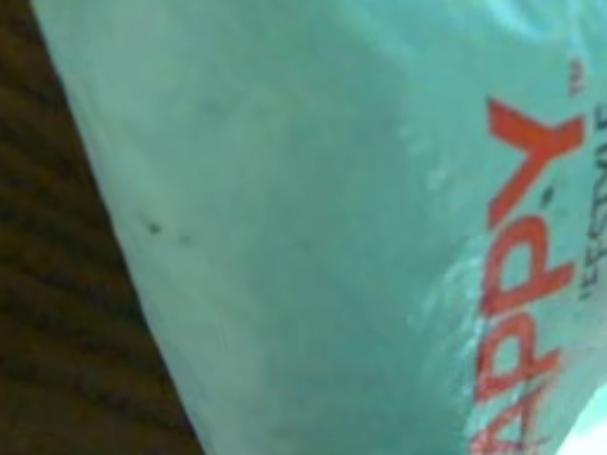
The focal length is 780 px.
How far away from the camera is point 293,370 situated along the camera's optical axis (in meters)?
0.058

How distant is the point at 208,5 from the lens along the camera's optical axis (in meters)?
0.049

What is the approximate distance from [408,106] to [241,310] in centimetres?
1.9

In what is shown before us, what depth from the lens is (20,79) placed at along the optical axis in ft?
0.220

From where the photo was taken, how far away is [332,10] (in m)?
0.049

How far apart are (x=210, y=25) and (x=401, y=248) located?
0.020 meters

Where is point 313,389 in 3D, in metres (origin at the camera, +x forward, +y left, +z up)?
(0.058, -0.001, -0.012)

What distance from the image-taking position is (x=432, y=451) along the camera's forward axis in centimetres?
6.2

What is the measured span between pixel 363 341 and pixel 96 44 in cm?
2.8

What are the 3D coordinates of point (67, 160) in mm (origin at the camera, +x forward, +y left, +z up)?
(71, 21, 6)

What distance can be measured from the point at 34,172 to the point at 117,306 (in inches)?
0.64

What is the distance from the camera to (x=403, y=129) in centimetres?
5.2

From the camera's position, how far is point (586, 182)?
0.197 feet

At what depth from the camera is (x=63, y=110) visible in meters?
0.070

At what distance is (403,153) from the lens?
0.052 metres

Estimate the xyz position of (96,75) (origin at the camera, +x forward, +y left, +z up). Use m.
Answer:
(0.053, 0.014, 0.010)

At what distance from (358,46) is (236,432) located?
31mm
